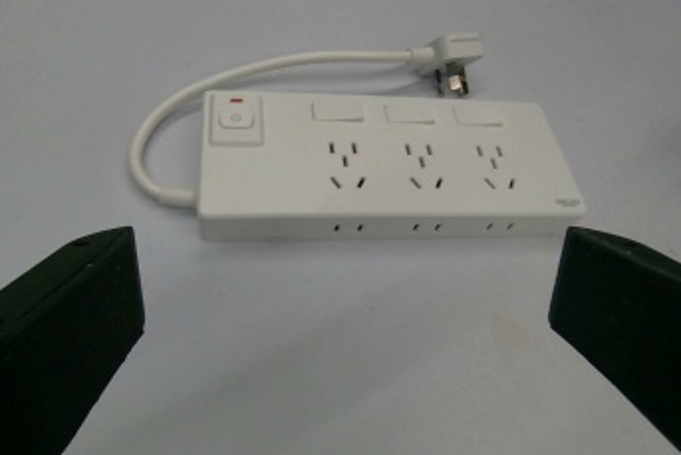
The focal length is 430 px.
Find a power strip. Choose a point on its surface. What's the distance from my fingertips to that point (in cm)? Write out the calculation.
Where the fingertips would meet: pixel (356, 246), depth ≈ 11.2 cm
Power strip: pixel (354, 167), depth ≈ 23.2 cm
Forward = object depth − fingertip depth = 23.2 − 11.2 = 12.0 cm
Right of the fingertips ≈ 1.0 cm
Down from the fingertips ≈ -4.0 cm
Straight-line distance = √(forward² + right² + down²) = √(12.0² + 1.0² + (-4.0)²) = 12.7 cm
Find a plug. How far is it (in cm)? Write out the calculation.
Location: (441, 58)
Edge pixels: (444, 37), (449, 90)
Size in pixels = √((449 − 444)² + (90 − 37)²) = 53 px
Real size ≈ 3.6 cm
Depth = focal length × real size ÷ size in pixels = 430 × 3.6 ÷ 53 = 29.2 cm
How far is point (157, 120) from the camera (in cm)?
25.3
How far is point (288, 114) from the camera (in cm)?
24.5
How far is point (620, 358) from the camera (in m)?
0.079
